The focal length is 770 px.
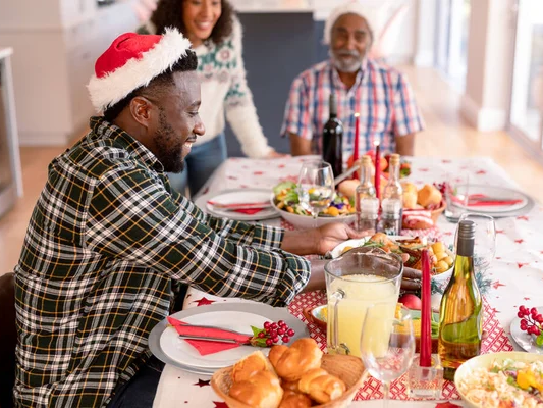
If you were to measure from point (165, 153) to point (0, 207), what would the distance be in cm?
308

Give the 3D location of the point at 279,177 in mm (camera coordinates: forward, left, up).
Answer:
(2537, -27, 85)

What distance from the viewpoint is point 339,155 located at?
245 centimetres

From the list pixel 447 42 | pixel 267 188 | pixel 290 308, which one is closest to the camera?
pixel 290 308

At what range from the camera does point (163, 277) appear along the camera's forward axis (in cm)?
153

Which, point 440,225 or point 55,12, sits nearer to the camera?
point 440,225

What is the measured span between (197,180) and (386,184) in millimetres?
1374

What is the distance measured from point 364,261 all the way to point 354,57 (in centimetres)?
190

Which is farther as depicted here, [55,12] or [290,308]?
[55,12]

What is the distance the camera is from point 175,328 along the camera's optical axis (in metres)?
1.39

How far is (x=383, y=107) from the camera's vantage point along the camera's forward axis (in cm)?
312

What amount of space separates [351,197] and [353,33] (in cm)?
114

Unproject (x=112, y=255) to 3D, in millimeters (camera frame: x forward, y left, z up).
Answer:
(1465, 302, -98)

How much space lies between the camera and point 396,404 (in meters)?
1.17

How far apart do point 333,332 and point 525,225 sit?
3.13ft

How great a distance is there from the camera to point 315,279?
1547mm

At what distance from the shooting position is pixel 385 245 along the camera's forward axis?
1.64 m

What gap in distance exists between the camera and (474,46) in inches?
261

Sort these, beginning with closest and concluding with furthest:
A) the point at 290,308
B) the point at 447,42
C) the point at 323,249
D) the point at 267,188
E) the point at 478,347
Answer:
1. the point at 478,347
2. the point at 290,308
3. the point at 323,249
4. the point at 267,188
5. the point at 447,42

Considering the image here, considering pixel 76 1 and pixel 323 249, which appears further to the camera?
pixel 76 1

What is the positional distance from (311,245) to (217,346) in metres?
0.54

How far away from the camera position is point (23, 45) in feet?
18.7

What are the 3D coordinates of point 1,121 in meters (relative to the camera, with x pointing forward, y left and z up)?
(4.40, 1.54, 0.47)
